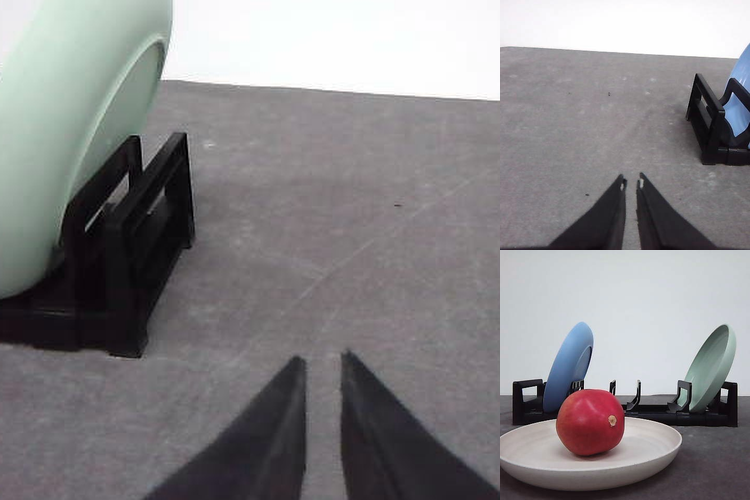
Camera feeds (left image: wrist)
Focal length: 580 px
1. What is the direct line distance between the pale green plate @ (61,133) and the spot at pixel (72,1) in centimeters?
Around 4.9 cm, point to point.
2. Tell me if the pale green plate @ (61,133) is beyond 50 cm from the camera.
no
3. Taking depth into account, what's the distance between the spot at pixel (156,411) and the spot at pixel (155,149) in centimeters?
roughly 31.1 cm
